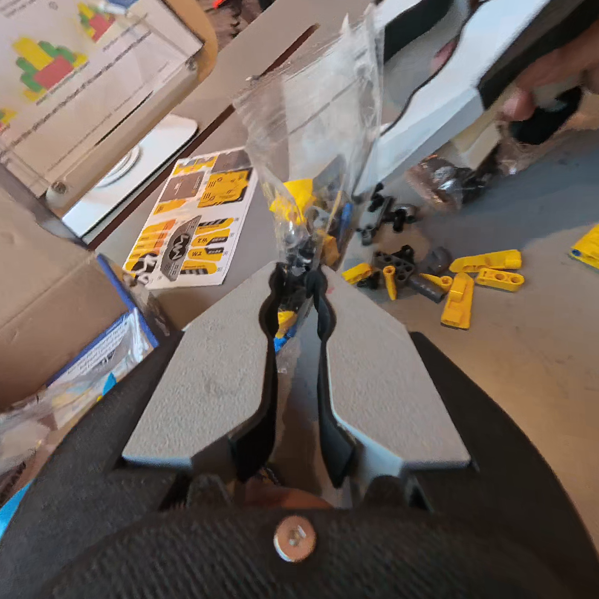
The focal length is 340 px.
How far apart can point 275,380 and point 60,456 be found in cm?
4.5

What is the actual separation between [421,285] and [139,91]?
13.55 inches

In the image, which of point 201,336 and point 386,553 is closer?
point 386,553

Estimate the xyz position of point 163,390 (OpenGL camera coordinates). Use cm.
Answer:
(-3.1, -2.0, -7.7)

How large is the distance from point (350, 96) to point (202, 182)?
29.0 cm

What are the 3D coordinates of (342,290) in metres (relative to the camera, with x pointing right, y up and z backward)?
(0.014, 0.003, -0.112)

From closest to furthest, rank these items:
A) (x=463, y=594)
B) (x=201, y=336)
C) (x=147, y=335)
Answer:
(x=463, y=594) → (x=201, y=336) → (x=147, y=335)

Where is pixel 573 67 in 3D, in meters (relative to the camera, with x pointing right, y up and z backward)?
(0.126, 0.107, -0.158)

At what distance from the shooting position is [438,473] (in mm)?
63

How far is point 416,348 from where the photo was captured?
0.09 meters

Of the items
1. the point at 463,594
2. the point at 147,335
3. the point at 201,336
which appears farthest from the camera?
the point at 147,335

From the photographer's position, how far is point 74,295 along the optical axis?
0.895 ft

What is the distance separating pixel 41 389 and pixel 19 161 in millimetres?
202

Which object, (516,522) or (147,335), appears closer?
(516,522)

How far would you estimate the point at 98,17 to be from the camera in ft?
1.10

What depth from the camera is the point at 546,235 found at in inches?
8.45

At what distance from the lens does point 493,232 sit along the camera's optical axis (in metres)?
0.23

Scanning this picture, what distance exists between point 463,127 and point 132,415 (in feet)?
0.54

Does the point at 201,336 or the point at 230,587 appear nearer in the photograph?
the point at 230,587

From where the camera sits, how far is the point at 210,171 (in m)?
0.39

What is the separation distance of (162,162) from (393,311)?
0.36 m

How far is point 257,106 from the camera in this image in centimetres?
11.2

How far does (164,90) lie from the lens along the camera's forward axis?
35.3 cm
